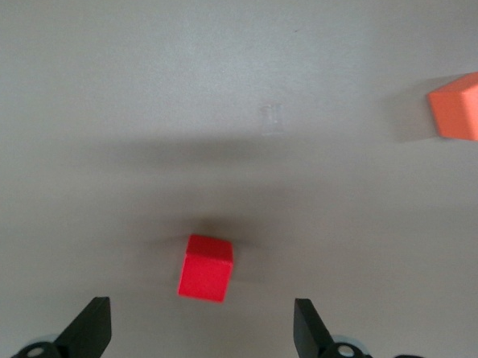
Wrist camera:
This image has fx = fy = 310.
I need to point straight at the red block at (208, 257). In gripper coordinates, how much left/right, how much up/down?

The gripper should go 0.4 cm left and 2.0 cm down.

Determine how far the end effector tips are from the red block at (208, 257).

Around 14.8 cm to the red block at (208, 257).

